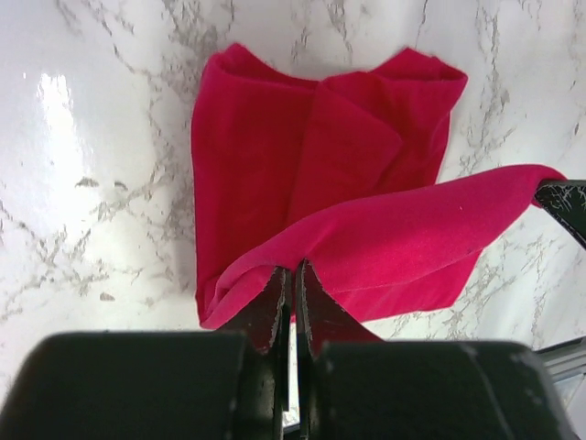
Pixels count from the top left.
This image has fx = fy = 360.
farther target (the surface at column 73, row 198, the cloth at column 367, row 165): cloth at column 367, row 165
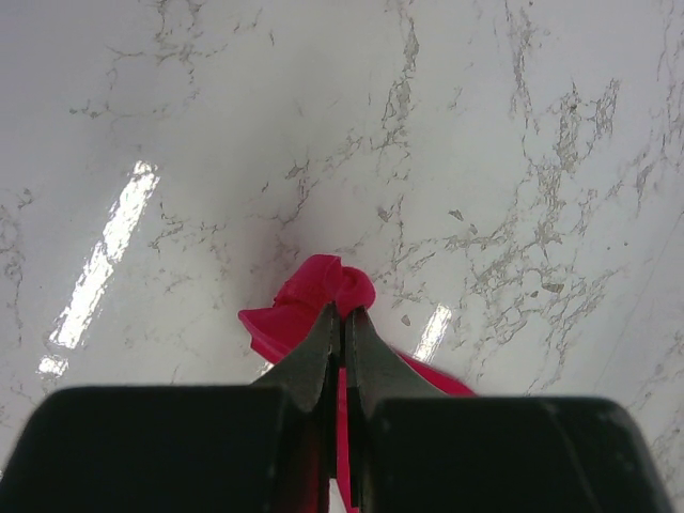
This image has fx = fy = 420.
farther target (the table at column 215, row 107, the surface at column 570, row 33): surface at column 570, row 33
